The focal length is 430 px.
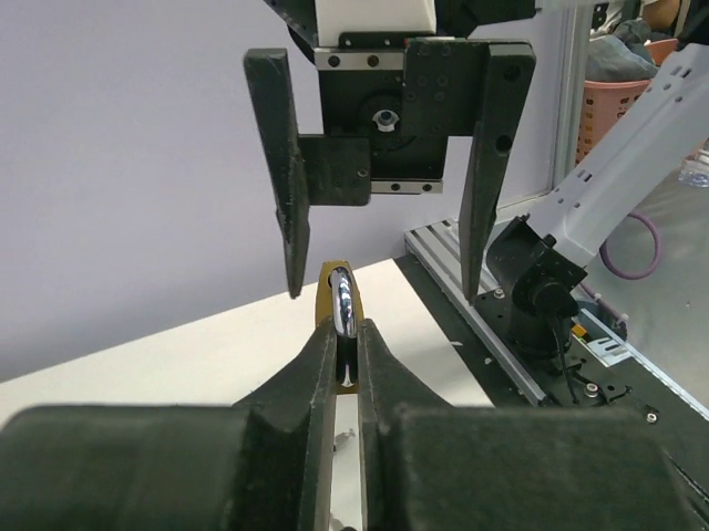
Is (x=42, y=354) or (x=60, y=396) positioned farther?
(x=42, y=354)

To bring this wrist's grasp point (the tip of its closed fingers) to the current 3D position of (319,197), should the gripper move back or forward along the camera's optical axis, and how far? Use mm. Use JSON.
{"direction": "forward", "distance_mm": 122}

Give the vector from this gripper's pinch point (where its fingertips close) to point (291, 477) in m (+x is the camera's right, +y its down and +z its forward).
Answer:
(-0.004, 0.006, -0.099)

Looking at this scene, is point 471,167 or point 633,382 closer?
point 471,167

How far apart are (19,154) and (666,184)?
0.973 m

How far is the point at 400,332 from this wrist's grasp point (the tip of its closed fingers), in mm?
417

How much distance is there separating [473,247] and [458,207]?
1.856ft

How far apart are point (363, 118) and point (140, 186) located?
0.465 metres

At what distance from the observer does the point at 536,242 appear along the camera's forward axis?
16.12 inches

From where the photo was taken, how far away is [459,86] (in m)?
0.216

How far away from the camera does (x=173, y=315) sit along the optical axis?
0.708 meters

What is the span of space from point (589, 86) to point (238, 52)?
1.782ft

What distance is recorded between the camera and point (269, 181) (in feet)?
2.113

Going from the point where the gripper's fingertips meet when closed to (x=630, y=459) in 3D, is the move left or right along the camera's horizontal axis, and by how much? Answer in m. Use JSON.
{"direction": "right", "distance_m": 0.024}

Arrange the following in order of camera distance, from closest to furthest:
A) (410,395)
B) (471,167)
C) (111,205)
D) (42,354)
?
(410,395) → (471,167) → (111,205) → (42,354)

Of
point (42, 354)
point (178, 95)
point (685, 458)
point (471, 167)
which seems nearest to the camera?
point (471, 167)

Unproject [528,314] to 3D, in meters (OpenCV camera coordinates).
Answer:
(0.178, 0.045, 0.443)

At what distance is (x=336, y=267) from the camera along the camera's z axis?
0.511 feet

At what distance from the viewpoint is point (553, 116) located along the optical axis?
2.357ft

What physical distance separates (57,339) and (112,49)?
0.444m

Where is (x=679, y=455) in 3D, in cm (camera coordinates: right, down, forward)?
(28.0, 16.0, 36.9)

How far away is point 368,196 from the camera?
269 millimetres

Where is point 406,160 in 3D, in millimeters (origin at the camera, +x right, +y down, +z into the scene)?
(30, -68, 264)

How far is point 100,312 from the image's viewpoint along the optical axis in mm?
669

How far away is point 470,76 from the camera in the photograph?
8.37 inches

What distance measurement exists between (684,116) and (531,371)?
0.270 metres

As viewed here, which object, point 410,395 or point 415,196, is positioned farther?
point 415,196
